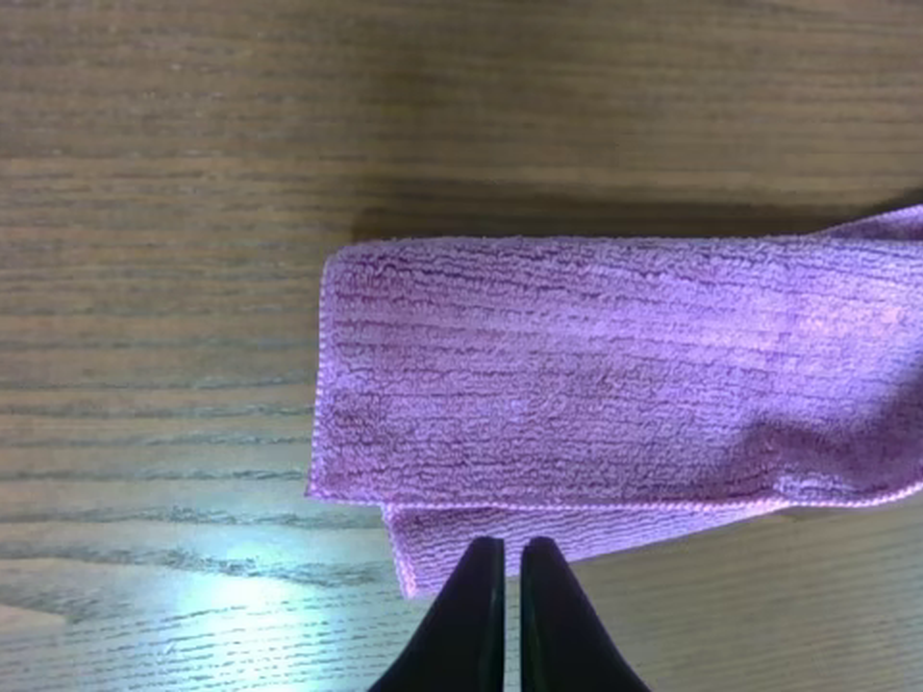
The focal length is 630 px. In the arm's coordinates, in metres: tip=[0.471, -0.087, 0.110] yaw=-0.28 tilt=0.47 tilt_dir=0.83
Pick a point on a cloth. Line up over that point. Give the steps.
Cloth: pixel (608, 395)
Where the gripper would land: (433, 446)
Error right in the image: about 0.056 m
Error up in the image: about 0.015 m
Image right, in the arm's axes = (cos(yaw), sin(yaw)) = (cos(-0.28), sin(-0.28)) = (0.961, -0.276)
Image up, in the arm's axes = (-sin(yaw), cos(yaw)) = (0.276, 0.961)
Move = error right * image right + error up * image up = 0.056 * (0.961, -0.276) + 0.015 * (0.276, 0.961) = (0.058, -0.001) m
Target = tip + move = (0.471, -0.087) + (0.058, -0.001) = (0.529, -0.088) m
Distance to move = sqrt(0.058^2 + (-0.001)^2) = 0.058 m
Lined up already (within 0.02 m)? 0.058 >= 0.02, so no
